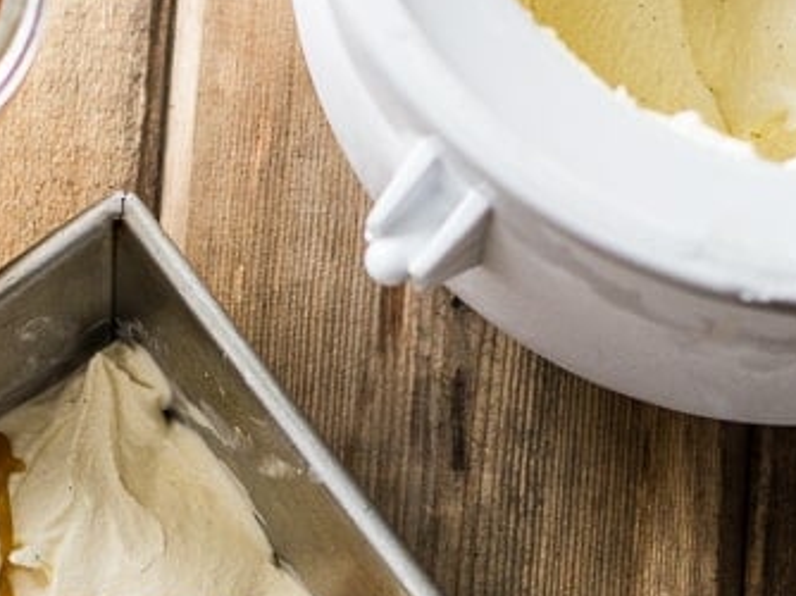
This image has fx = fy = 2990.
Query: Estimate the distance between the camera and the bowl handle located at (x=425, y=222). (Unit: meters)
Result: 0.565
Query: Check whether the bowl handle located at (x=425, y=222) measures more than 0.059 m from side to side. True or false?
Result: false
